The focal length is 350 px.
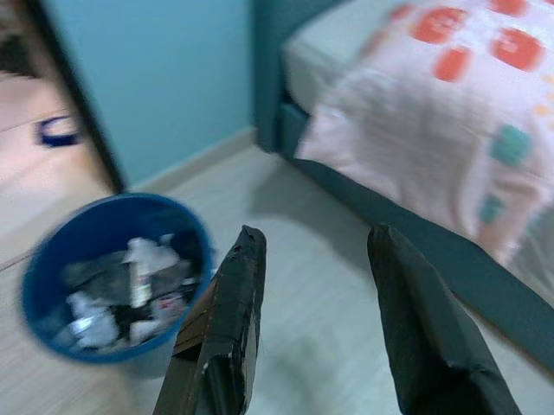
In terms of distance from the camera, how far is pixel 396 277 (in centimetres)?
8.0

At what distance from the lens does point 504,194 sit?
1.691ft

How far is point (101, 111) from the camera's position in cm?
77.5

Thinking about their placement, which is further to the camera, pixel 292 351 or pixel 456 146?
pixel 292 351

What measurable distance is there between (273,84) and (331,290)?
55.5cm

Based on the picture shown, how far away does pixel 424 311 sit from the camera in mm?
68

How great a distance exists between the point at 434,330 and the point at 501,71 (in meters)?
0.543

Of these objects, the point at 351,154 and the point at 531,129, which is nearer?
the point at 531,129

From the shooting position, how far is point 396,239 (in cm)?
8.8

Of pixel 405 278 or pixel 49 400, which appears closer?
pixel 405 278

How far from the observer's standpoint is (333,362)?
78.6cm

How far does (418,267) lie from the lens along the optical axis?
80 mm

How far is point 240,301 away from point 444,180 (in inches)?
22.40

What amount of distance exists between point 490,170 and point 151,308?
23.97 inches

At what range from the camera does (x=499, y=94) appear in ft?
1.579

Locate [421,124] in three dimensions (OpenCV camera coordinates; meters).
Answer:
(0.220, -0.130, 0.553)

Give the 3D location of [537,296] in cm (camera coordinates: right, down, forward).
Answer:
(49.0, 17.1, 67.4)
